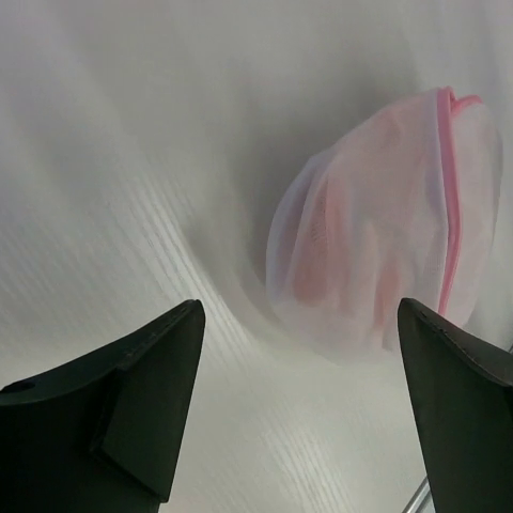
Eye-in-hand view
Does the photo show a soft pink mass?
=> Yes.
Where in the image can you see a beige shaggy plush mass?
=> No beige shaggy plush mass in this image.
